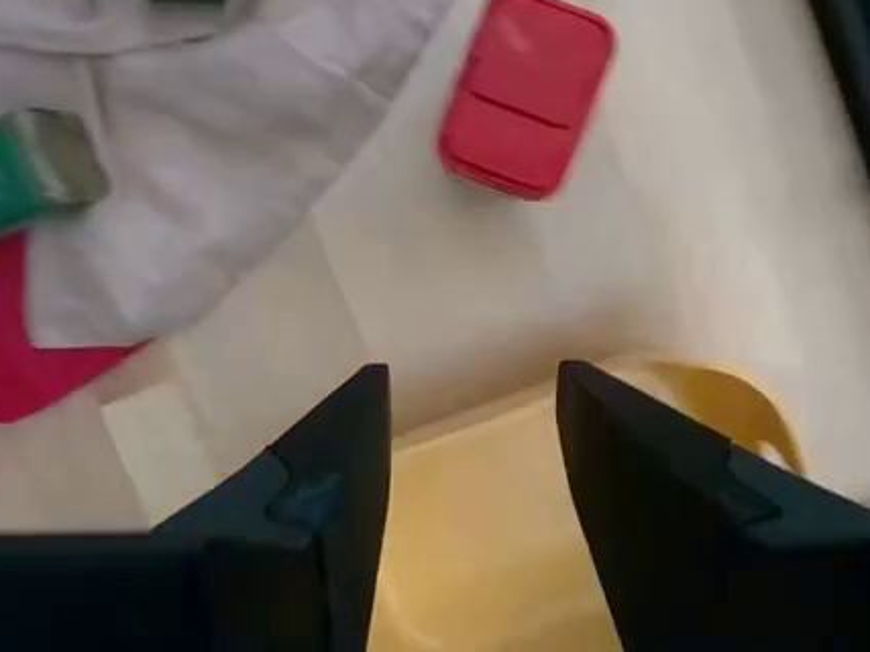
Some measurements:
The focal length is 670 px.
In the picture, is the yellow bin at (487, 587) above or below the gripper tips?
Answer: below
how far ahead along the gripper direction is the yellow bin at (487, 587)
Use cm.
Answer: 16.9 cm
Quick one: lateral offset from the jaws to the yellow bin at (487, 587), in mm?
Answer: 30 mm right
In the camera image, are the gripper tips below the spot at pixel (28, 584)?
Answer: no
